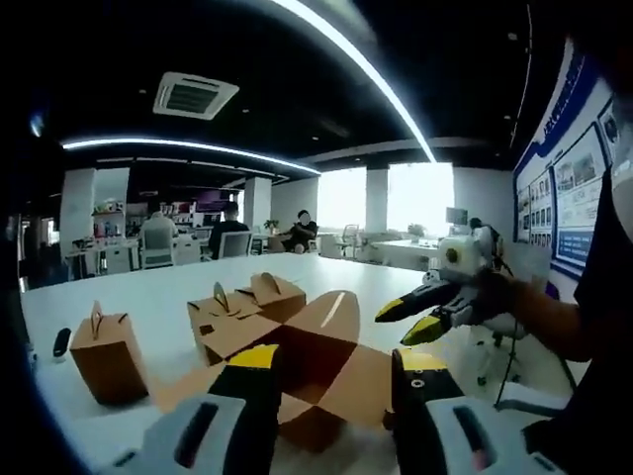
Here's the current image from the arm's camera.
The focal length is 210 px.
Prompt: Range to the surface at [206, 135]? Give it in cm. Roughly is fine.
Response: 273 cm

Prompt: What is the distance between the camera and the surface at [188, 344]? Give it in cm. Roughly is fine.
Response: 27 cm

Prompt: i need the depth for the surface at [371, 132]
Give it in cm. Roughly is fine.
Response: 333 cm

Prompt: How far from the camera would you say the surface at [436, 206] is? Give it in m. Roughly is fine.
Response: 3.96 m

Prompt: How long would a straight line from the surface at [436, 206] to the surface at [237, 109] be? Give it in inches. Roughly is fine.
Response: 163 in

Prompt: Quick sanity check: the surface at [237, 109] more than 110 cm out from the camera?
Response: Yes

